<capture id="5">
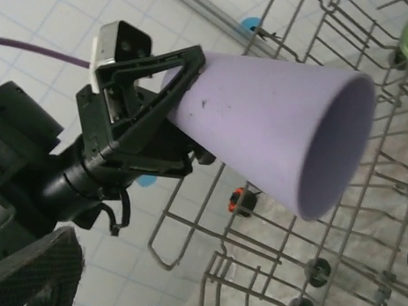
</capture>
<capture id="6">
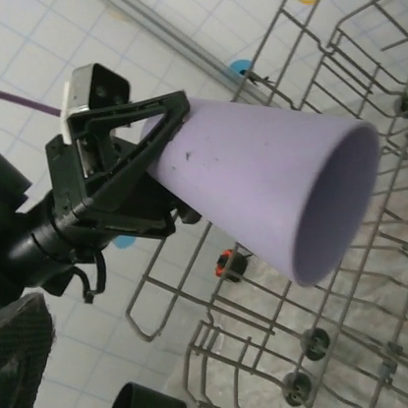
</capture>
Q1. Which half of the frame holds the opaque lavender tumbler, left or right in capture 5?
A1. Right.

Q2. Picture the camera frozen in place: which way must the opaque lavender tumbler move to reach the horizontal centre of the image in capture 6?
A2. Left.

